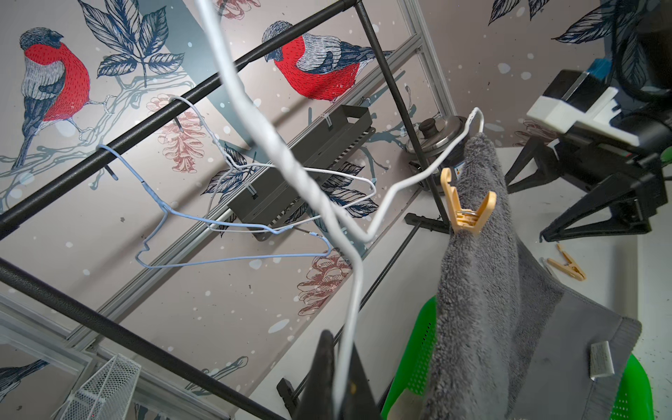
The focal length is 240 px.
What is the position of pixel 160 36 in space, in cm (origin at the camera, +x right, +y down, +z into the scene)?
(-38.0, -34.5, 51.4)

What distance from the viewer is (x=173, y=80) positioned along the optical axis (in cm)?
53.5

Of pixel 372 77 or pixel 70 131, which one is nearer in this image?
pixel 70 131

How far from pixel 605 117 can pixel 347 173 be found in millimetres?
607

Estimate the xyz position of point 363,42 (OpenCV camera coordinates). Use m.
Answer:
(0.089, -0.478, 0.738)

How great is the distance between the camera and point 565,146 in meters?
0.29

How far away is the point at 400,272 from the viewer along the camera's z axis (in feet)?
2.20

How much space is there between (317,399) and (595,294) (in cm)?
57.0

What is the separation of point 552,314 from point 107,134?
84.8 cm

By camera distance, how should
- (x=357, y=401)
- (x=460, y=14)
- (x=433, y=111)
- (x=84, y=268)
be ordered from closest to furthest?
(x=357, y=401) < (x=84, y=268) < (x=460, y=14) < (x=433, y=111)

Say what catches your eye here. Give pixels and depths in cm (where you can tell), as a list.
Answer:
- white wire hanger [357,287]
- tan clothespin [466,221]: 16.8 cm

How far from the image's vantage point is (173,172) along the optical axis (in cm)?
55.5

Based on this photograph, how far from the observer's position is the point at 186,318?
0.60 m

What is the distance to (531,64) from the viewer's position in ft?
2.09

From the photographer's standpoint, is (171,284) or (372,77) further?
(372,77)

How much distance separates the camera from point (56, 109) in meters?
0.45

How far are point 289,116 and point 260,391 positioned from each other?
0.72 m

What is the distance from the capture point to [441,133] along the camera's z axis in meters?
0.70
